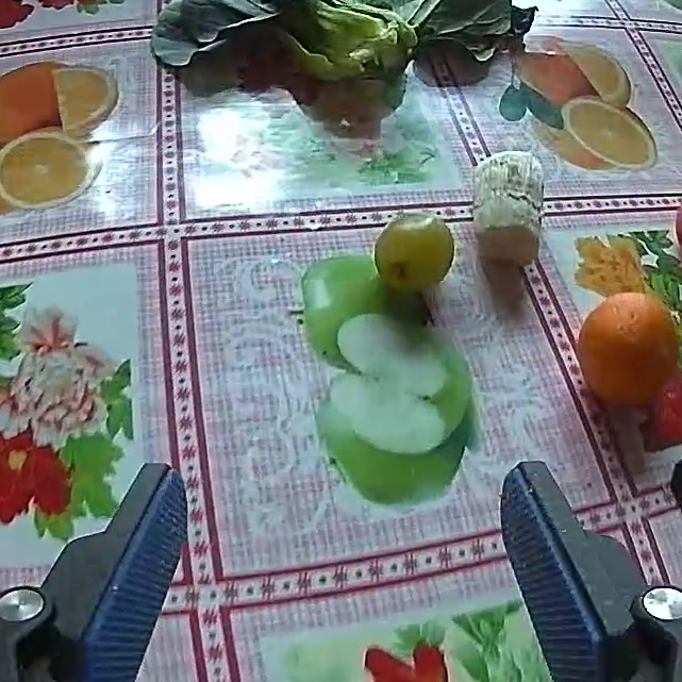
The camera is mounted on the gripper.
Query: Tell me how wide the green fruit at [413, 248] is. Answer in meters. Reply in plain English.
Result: The width of the green fruit at [413, 248] is 0.025 m.
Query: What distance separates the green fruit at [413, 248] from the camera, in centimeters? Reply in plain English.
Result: Seen from the camera, the green fruit at [413, 248] lies at a depth of 20.4 cm.
